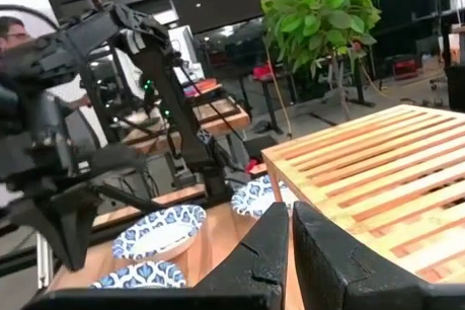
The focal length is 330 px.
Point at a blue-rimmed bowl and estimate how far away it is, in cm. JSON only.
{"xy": [160, 236], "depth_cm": 68.5}
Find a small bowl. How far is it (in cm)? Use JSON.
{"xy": [252, 199], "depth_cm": 71.3}
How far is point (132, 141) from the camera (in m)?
1.899
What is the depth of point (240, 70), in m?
4.629
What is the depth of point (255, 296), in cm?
3.5
